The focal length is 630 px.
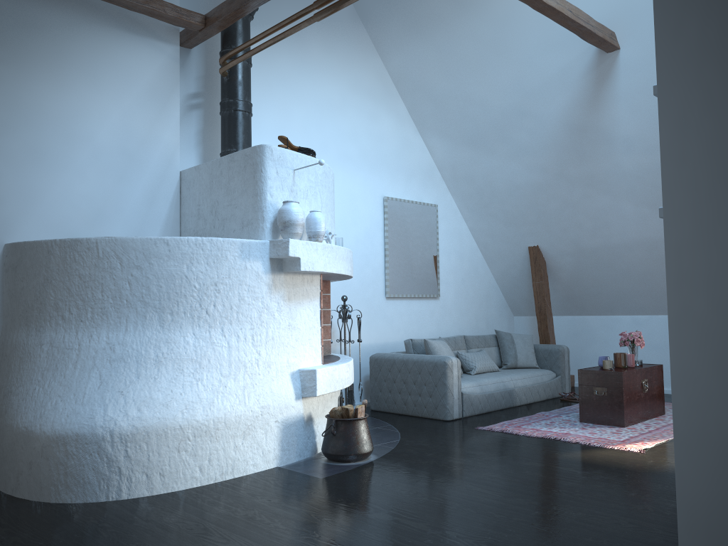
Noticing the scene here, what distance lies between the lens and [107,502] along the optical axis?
3.62m

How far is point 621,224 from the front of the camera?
7.19 m

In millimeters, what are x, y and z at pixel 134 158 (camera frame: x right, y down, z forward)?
(-1874, -938, 5152)

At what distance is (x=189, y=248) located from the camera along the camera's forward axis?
4.24 m

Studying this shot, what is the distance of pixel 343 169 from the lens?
7024 millimetres

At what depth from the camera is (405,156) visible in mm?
7757

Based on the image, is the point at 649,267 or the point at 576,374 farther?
the point at 576,374

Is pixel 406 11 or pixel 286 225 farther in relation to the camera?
pixel 406 11

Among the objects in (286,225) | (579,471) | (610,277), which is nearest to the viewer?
(579,471)

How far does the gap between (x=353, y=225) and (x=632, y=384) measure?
328cm

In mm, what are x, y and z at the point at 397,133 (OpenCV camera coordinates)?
(411, -1701, 7678)

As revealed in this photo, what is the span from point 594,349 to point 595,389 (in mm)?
2720

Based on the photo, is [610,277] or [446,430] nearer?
[446,430]

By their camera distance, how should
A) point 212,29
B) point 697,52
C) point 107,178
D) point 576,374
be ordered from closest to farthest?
point 697,52 < point 107,178 < point 212,29 < point 576,374

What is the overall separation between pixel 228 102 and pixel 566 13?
296cm

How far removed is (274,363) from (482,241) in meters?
4.79

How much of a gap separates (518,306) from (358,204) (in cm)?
321

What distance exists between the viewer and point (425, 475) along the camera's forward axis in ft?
13.4

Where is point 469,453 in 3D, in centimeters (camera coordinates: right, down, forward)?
(78, 134, 467)

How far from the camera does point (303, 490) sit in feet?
12.5

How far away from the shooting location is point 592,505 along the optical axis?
3.41 metres

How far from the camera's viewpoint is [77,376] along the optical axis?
3.92m

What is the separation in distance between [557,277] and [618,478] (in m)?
4.60
